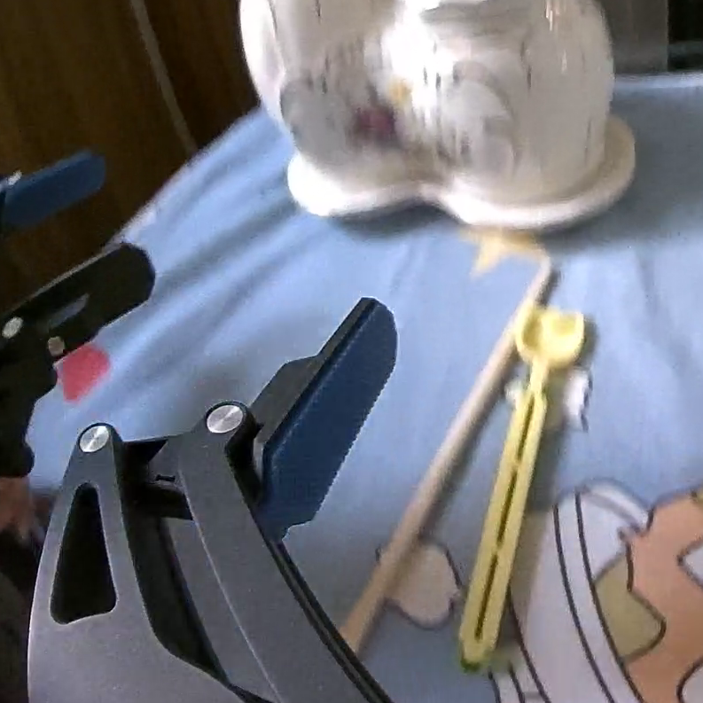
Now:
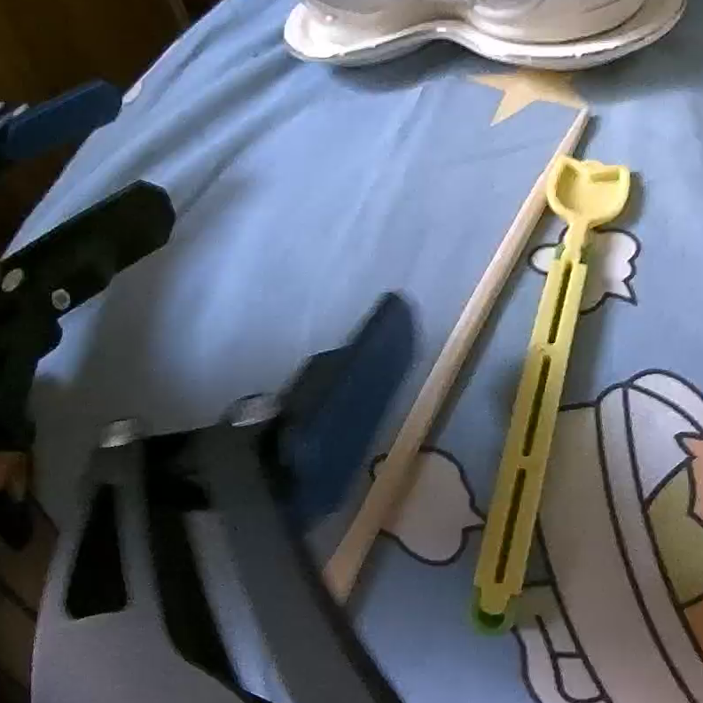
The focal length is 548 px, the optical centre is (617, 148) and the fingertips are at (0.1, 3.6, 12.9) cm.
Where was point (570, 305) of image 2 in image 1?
[534, 430]
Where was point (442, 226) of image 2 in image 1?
[431, 362]
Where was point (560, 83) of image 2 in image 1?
[527, 240]
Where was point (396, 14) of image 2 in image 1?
[386, 176]
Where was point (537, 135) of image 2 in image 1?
[508, 285]
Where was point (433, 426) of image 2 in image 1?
[426, 522]
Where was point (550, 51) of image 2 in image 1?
[515, 216]
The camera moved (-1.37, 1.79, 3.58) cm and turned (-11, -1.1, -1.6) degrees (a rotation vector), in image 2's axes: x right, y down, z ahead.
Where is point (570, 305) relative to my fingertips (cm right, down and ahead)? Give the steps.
Match in image 1: (534, 430)
Lens distortion: too large to triangulate
Estimated depth ≈ 13.7 cm
Right of the camera ≈ -1.2 cm
Down from the camera ≈ 4.1 cm
Offset = (right, down, depth) - fingertips = (-1.2, 4.1, 13.7) - (0.1, 3.6, 12.9) = (-1.3, 0.5, 0.8) cm
Between the fingers? maybe
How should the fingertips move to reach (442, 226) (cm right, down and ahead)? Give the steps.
Match in image 1: (431, 362)
Lens distortion: too large to triangulate
Estimated depth ≈ 16.3 cm
Right of the camera ≈ -5.4 cm
Down from the camera ≈ 2.4 cm
Offset = (right, down, depth) - fingertips = (-5.4, 2.4, 16.3) - (0.1, 3.6, 12.9) = (-5.5, -1.2, 3.4) cm
Between the fingers? no
